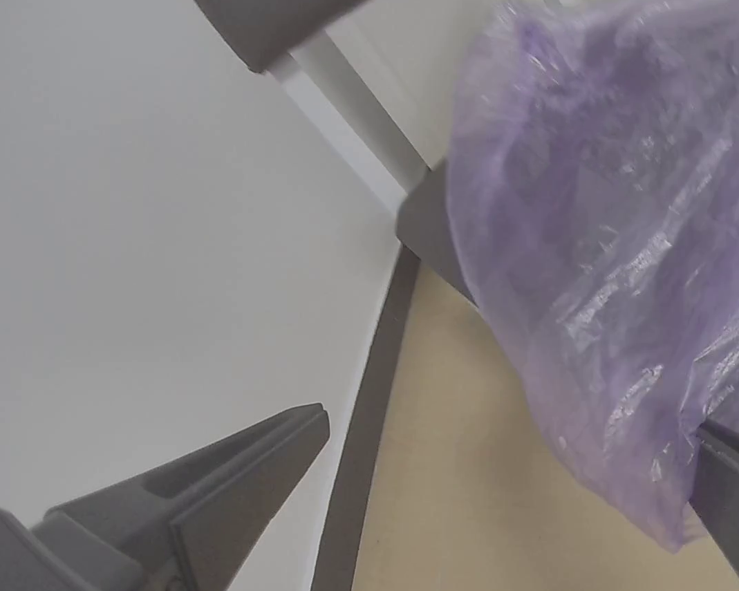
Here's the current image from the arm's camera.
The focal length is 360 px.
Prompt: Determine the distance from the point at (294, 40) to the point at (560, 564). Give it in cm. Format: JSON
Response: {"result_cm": 68.7}

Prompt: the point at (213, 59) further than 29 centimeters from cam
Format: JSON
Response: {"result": true}

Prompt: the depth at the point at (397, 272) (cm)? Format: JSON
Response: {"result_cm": 96.7}

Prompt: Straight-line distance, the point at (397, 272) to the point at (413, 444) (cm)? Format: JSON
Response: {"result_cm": 44.4}

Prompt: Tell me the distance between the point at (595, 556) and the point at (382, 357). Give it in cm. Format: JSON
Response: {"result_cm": 58.2}

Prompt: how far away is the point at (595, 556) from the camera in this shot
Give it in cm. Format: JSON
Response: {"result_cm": 36.8}

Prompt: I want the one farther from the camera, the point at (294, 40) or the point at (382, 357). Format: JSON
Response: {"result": "point at (382, 357)"}

